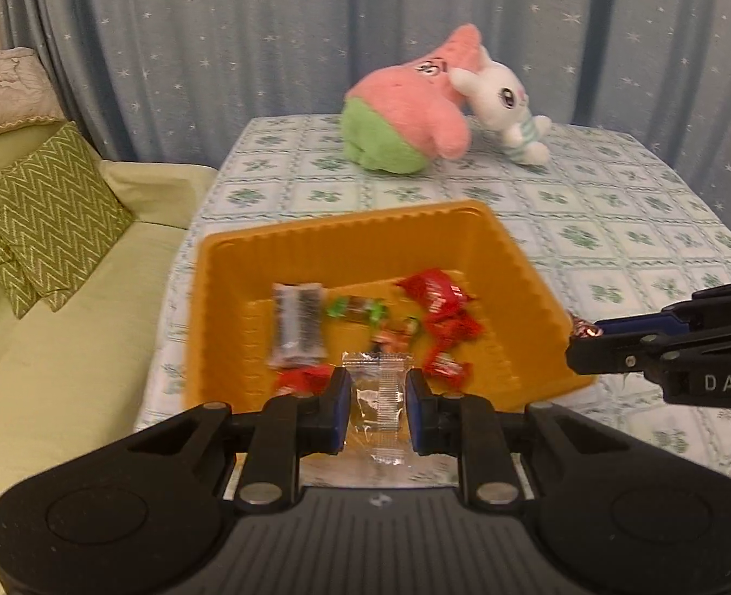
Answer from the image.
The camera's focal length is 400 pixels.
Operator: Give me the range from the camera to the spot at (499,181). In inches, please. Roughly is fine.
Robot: about 20 inches
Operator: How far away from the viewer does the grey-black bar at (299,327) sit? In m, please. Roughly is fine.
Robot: about 0.33 metres
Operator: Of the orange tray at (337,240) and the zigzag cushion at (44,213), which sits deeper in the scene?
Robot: the zigzag cushion
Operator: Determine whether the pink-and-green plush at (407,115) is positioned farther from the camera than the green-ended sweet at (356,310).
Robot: yes
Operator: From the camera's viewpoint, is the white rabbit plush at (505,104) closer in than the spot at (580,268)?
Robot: no
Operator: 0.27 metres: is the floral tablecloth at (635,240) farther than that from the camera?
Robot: yes
